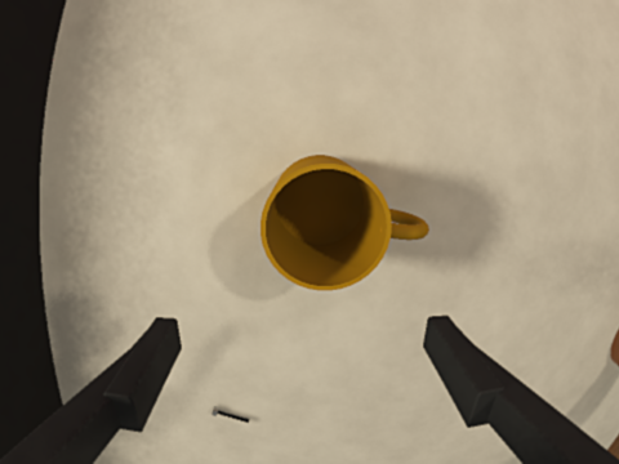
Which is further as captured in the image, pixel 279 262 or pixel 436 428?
pixel 436 428

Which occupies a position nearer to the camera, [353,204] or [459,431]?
[353,204]

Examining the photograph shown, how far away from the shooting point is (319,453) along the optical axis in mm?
374

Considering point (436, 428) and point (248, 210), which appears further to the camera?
point (436, 428)

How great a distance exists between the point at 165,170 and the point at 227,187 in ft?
0.18

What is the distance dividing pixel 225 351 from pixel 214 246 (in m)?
0.11

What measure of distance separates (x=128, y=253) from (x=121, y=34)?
0.20m

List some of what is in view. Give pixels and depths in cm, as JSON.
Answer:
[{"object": "bolt", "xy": [228, 415], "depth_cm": 34.7}, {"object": "mug", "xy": [330, 224], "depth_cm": 29.6}]

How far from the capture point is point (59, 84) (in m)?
0.26

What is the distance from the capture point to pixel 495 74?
26.6 cm

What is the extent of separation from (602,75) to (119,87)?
47.0 cm

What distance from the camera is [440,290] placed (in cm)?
31.8

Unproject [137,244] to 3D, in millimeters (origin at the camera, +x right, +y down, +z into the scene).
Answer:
(-156, 11, 302)

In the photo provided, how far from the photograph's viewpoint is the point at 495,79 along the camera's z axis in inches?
10.54

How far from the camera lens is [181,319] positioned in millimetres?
323

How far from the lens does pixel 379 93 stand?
0.27 meters

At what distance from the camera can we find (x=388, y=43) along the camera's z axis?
0.26 metres

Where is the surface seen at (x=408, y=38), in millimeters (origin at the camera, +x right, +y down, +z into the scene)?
(82, -159, 259)
